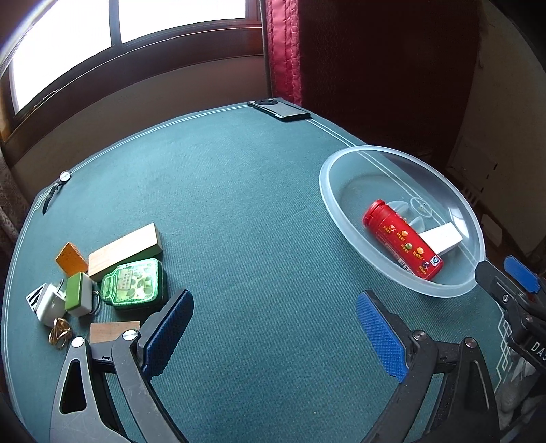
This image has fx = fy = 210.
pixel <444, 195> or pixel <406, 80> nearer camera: pixel <444, 195>
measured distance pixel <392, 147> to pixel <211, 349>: 93.3 centimetres
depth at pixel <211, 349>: 13.4 centimetres
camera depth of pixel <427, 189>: 25.9 centimetres
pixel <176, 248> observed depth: 18.9 centimetres
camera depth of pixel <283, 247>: 19.2 centimetres
